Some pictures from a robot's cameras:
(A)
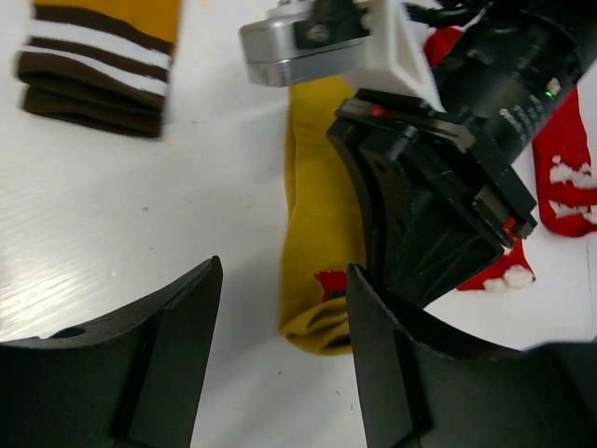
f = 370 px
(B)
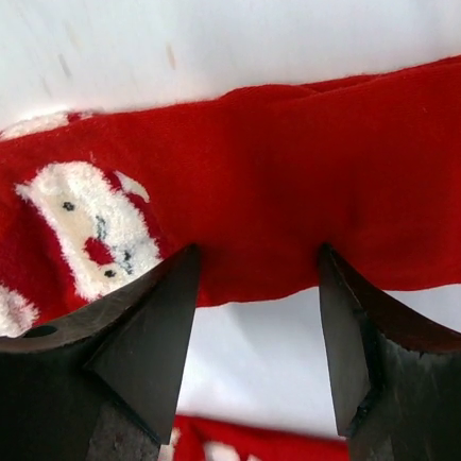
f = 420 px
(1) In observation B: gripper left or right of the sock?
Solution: Left.
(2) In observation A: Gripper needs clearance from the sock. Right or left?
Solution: Right.
